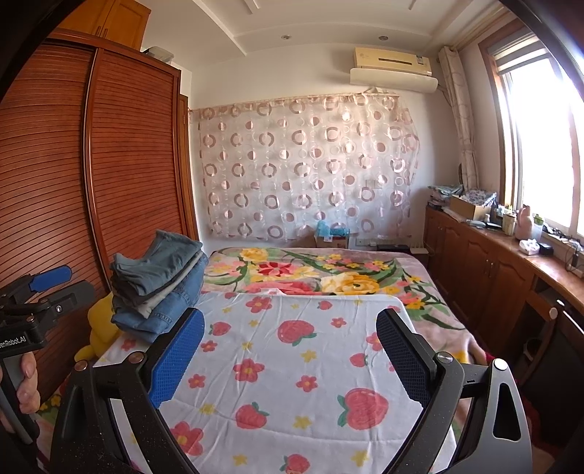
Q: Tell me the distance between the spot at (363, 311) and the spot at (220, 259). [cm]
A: 117.8 cm
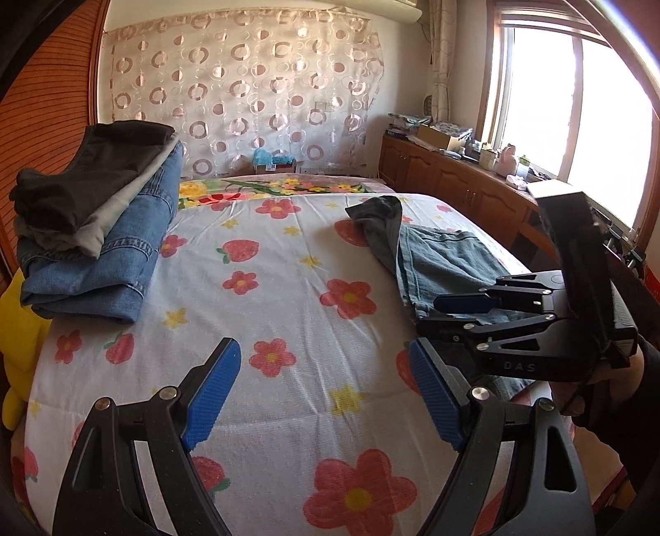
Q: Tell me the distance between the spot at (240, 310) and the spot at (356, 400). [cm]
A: 12.2 cm
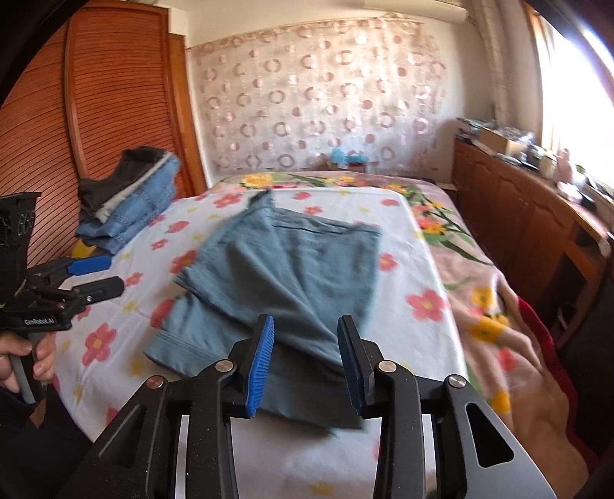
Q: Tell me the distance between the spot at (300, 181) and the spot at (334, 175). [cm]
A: 25.1 cm
